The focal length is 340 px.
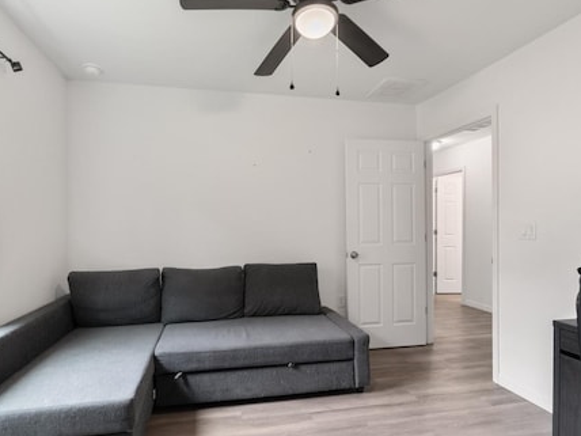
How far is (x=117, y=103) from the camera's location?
299 cm

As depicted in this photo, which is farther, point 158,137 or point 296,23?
point 158,137

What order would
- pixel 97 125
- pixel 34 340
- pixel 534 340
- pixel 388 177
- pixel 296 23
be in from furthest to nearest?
pixel 388 177
pixel 97 125
pixel 534 340
pixel 34 340
pixel 296 23

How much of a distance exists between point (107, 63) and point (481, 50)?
2.82m

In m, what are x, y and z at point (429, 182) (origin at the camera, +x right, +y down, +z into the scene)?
(1.43, -0.36, 3.60)

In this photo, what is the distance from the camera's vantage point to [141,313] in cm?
270

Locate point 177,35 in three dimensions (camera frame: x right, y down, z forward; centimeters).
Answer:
(-76, -120, 224)

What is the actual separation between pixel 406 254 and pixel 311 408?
183 centimetres

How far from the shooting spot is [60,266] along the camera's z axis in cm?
274

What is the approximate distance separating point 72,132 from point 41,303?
148 centimetres

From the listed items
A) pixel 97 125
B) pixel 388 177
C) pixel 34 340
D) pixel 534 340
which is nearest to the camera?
pixel 34 340

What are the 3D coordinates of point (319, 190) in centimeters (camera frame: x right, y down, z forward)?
(28, -27, 343)

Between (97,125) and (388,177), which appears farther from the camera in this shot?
(388,177)

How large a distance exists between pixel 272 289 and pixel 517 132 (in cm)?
225

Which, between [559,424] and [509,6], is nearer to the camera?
[559,424]

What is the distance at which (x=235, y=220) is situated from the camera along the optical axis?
10.5 feet

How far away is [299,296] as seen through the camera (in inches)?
118

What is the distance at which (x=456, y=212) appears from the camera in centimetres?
595

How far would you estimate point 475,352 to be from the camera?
3313mm

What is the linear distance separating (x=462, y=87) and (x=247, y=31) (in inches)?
78.2

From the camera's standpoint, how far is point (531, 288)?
244cm

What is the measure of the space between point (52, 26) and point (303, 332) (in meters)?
2.68

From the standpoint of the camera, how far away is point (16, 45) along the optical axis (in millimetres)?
2109
